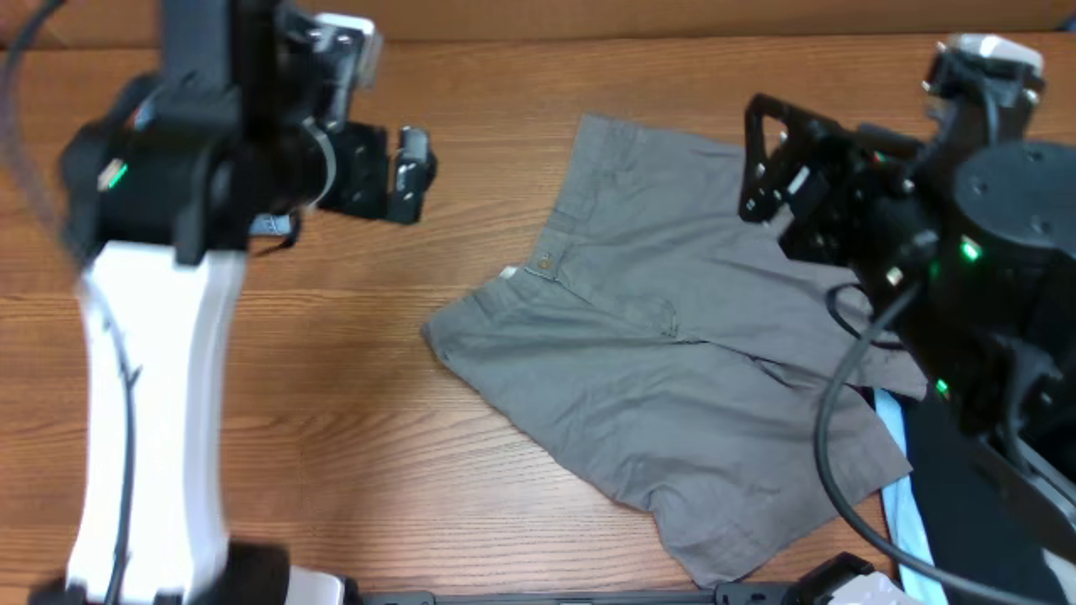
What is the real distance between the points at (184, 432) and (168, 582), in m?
0.072
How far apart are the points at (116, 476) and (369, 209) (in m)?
0.232
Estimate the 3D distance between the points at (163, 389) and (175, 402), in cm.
0.9
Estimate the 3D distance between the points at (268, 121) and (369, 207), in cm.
8.4
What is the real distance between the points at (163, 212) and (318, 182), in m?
0.145
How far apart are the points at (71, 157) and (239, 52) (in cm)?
10.2
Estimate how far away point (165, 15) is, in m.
0.396
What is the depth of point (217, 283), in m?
0.377
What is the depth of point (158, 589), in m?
0.372
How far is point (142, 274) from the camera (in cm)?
36.1
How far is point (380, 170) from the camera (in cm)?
52.1
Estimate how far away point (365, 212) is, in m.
0.527
